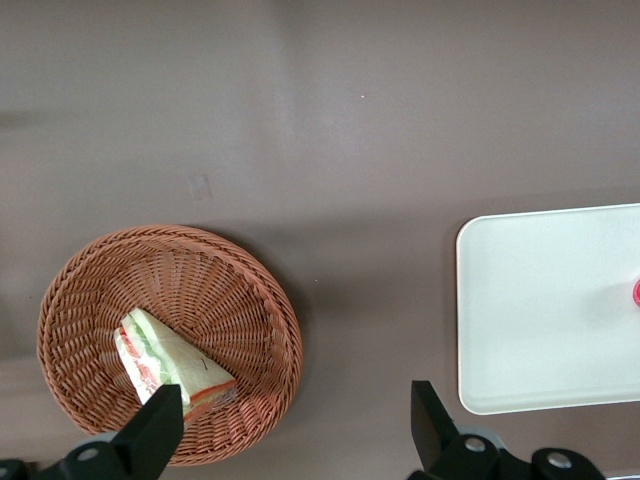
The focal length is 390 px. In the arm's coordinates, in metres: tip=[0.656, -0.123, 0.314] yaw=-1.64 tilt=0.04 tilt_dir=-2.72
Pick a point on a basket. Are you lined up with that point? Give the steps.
Basket: at (215, 291)
Spot straight below the gripper: (306, 236)
Offset right in the picture ≈ -0.110 m
Offset up in the picture ≈ -0.063 m
Picture right, in the arm's axes = (cos(yaw), sin(yaw)) = (cos(-1.64), sin(-1.64)) = (-0.069, -0.998)
Picture up, in the arm's axes = (-sin(yaw), cos(yaw)) = (0.998, -0.069)
Move = offset right × picture right + offset up × picture up = -0.110 × (-0.069, -0.998) + (-0.063) × (0.998, -0.069) = (-0.055, 0.114) m
Target = tip + move = (0.656, -0.123) + (-0.055, 0.114) = (0.601, -0.009) m
Length of the move = √((-0.055)² + 0.114²) = 0.127 m
Lined up (within 0.02 m)? 0.127 ≥ 0.02, so no
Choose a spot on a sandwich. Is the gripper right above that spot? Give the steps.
Sandwich: at (167, 366)
Spot straight below the gripper: (306, 236)
Offset right in the picture ≈ -0.146 m
Offset up in the picture ≈ -0.119 m
Picture right, in the arm's axes = (cos(yaw), sin(yaw)) = (cos(-1.64), sin(-1.64)) = (-0.069, -0.998)
Picture up, in the arm's axes = (-sin(yaw), cos(yaw)) = (0.998, -0.069)
Move = offset right × picture right + offset up × picture up = -0.146 × (-0.069, -0.998) + (-0.119) × (0.998, -0.069) = (-0.109, 0.154) m
Target = tip + move = (0.656, -0.123) + (-0.109, 0.154) = (0.547, 0.031) m
Length of the move = √((-0.109)² + 0.154²) = 0.189 m
Lined up (within 0.02 m)? 0.189 ≥ 0.02, so no
